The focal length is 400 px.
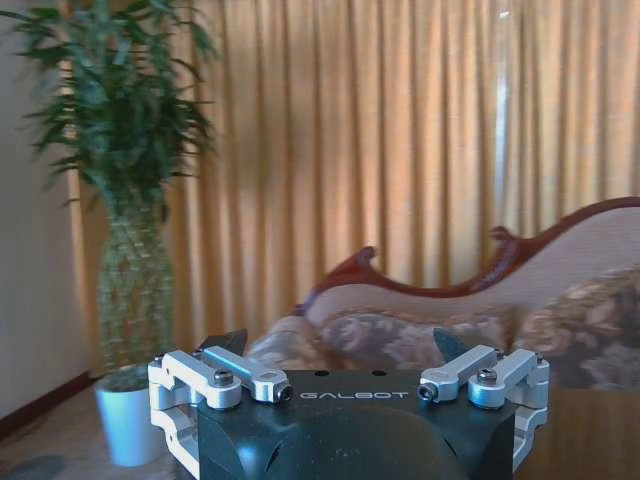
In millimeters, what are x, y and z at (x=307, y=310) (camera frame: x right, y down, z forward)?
(-61, 286, 1732)

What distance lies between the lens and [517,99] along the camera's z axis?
2094mm

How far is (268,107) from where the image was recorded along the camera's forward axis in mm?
2263

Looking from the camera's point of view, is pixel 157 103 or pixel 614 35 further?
pixel 614 35

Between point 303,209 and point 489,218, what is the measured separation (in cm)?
103.8

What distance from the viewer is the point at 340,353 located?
56.53 inches

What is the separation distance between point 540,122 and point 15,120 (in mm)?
2779

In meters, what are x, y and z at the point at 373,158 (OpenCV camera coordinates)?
(0.292, -0.487, 2.210)

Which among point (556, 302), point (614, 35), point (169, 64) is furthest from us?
point (614, 35)

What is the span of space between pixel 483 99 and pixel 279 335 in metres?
1.648

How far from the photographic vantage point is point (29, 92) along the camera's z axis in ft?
6.993

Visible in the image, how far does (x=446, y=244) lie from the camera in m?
2.213

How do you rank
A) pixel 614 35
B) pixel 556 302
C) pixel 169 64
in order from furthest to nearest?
pixel 614 35, pixel 169 64, pixel 556 302

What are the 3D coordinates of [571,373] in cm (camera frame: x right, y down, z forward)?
(83.8, 43.0, 130.9)

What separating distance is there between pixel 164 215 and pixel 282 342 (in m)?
0.937

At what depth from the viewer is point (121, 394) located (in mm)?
1620

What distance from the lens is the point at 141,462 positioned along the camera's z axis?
5.503ft

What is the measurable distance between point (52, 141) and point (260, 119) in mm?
1057

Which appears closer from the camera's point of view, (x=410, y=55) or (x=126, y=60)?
(x=126, y=60)

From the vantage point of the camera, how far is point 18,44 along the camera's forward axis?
2.059 metres

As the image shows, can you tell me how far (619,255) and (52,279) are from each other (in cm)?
280.7

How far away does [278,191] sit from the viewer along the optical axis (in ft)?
7.569
